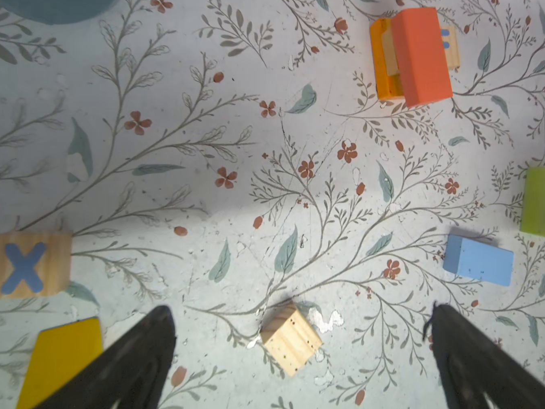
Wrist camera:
Q1. Toward the yellow block at (389,82), does the plain natural wood block at (289,337) need to move up or down in the image?
A1. Up

Q2. Is the orange block at (416,30) within 240 mm of the gripper's fingertips, taking the shortest straight path? Yes or no?
A2. Yes

Q3. Given that the yellow block at (389,82) won't move, must the plain natural wood block at (289,337) go left or right to reach it?
A3. Right

